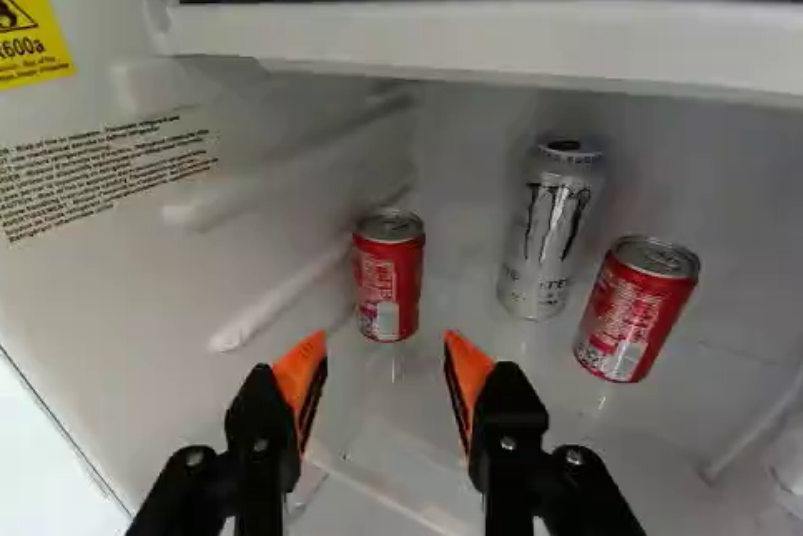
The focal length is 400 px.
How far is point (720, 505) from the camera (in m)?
0.38
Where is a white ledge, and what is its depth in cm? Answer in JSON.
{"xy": [549, 35], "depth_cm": 9.9}
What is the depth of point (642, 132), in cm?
31.1
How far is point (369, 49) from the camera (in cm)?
12.2
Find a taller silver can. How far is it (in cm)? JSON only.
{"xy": [549, 232], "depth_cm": 31.3}
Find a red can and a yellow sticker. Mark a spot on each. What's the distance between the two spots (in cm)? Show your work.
Red can: pixel (386, 278), depth ≈ 30.4 cm
Yellow sticker: pixel (2, 27), depth ≈ 11.8 cm
Difference in the image plane ≈ 14.2 cm
Depth difference = 30.4 - 11.8 = 18.6 cm
Total distance = sqrt(difference in the image plane^2 + depth difference^2) = sqrt(14.2^2 + 18.6^2) = 23.4 cm
